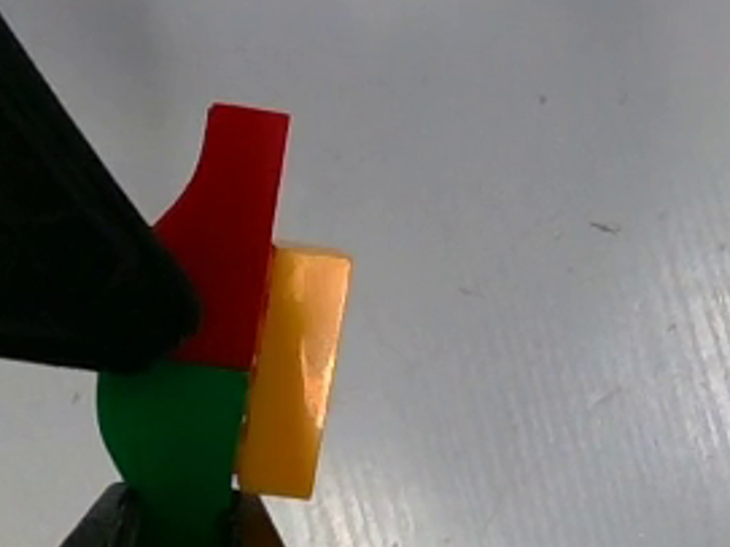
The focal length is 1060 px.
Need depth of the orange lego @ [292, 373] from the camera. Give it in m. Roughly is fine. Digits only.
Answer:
0.13
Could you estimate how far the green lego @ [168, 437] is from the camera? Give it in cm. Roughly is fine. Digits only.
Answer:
13
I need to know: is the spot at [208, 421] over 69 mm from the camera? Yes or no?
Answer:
yes
